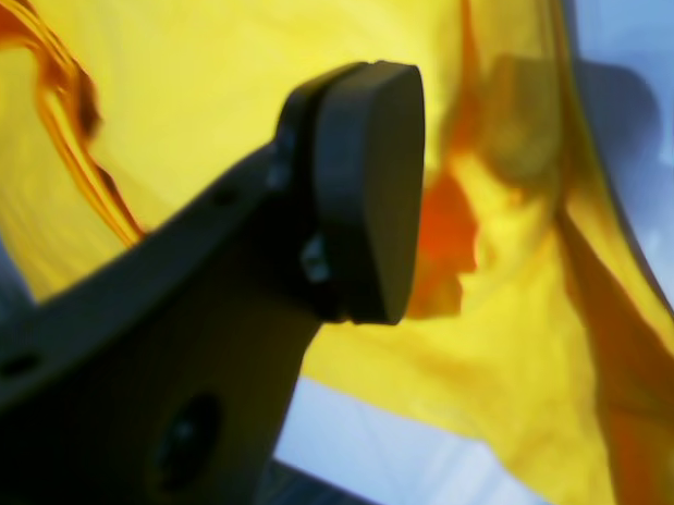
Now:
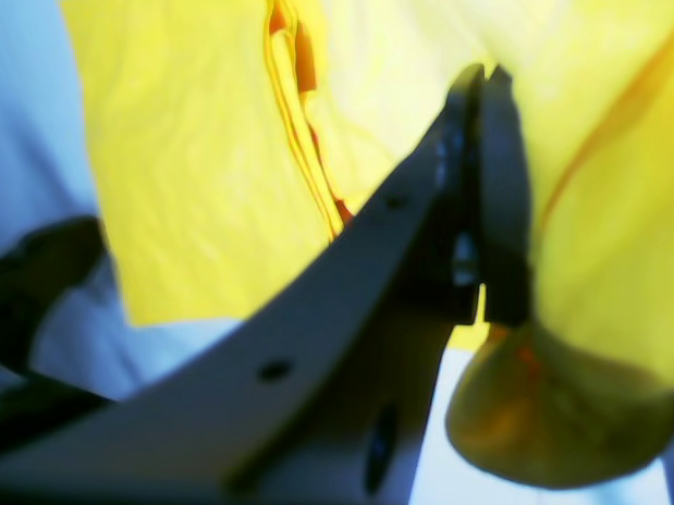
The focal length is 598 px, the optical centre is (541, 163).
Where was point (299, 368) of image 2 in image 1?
on the gripper
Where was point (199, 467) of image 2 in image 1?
on the gripper
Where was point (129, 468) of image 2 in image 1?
on the gripper
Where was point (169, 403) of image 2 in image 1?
on the gripper
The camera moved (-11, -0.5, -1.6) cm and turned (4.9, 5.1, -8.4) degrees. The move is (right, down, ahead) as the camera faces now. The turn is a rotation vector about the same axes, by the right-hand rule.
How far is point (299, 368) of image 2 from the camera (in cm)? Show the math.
Same point in image 1: it moves with the camera, so can't triangulate
Depth ≈ 5.7 cm
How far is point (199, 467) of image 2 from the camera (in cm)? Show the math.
Same point in image 1: it moves with the camera, so can't triangulate
Depth ≈ 4.5 cm
